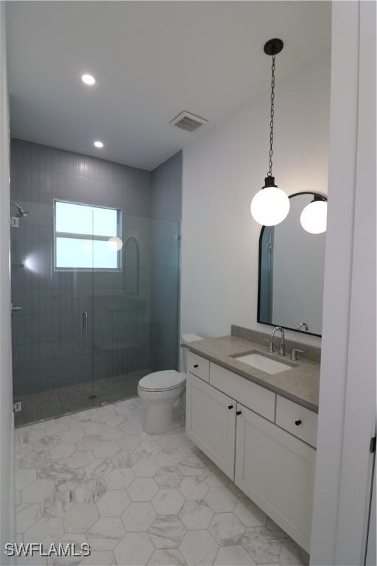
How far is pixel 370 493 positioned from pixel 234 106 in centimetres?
255

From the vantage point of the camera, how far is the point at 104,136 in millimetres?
2676

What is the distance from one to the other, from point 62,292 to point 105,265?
553mm

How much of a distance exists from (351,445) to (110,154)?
3352mm

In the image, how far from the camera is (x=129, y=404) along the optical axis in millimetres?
2801

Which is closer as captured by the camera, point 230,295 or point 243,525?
point 243,525

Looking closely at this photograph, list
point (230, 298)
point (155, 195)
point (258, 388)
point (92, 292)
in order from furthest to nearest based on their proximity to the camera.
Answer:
point (155, 195)
point (92, 292)
point (230, 298)
point (258, 388)

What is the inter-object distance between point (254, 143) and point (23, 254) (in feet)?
7.75

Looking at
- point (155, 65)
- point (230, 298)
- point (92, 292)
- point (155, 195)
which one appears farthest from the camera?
point (155, 195)

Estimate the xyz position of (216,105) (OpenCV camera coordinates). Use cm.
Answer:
(23, -147, 218)

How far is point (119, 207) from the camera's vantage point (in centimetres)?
337

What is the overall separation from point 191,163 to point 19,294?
2242 mm

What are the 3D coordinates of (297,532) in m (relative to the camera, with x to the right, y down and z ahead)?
(0.51, 1.17, 1.24)

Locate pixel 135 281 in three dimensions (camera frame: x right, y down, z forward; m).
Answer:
(-0.63, -0.02, 3.12)

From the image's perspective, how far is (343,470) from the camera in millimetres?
951

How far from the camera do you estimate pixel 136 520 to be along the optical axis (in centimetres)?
147

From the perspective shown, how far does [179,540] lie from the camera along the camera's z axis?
53.9 inches

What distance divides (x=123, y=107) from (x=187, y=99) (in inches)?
21.4

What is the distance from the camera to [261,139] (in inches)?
81.4

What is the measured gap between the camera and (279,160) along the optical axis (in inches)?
76.2

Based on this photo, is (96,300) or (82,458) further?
(96,300)

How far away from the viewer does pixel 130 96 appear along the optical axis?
2070mm
